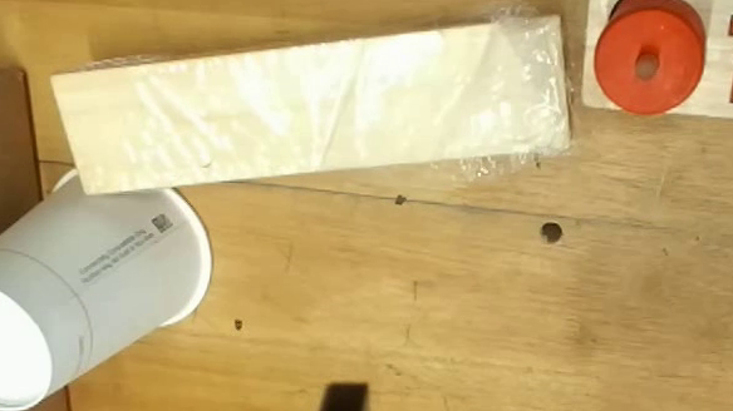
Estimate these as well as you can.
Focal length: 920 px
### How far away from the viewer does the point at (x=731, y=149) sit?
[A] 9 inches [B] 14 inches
[B]

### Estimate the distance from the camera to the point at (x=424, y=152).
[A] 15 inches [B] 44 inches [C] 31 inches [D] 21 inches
[A]

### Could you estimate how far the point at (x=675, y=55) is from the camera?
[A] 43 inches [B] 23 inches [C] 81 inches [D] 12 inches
[D]

